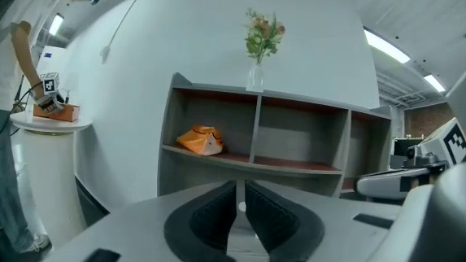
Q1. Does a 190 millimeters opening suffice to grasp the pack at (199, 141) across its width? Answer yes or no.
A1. Yes.

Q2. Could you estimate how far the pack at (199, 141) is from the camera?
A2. 38.0 centimeters.

